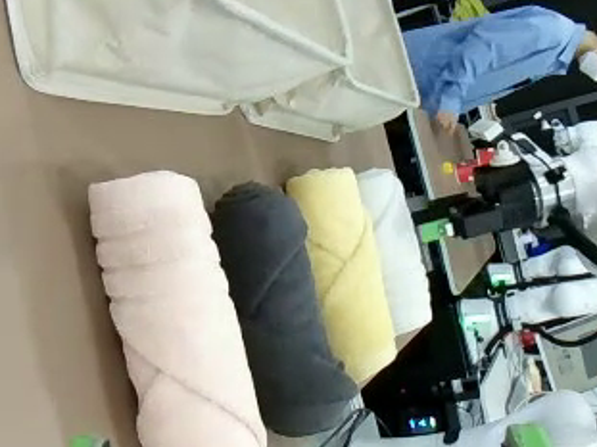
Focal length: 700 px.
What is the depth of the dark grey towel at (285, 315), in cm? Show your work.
Actual size ≈ 20.6 cm
Endpoints: (250, 182), (316, 430)
Size in the image = √((316 − 250)² + (430 − 182)²) = 257 px
Distance = focal length × actual size / size in the image = 700 × 20.6 / 257 = 56.1 cm
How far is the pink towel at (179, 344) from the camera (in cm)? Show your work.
Actual size ≈ 7.2 cm
Endpoints: (127, 358), (239, 330)
Size in the image = √((239 − 127)² + (358 − 330)²) = 115 px
Distance = focal length × actual size / size in the image = 700 × 7.2 / 115 = 43.8 cm
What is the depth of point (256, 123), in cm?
71.3
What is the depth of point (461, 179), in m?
2.233
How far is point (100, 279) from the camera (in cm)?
43.5
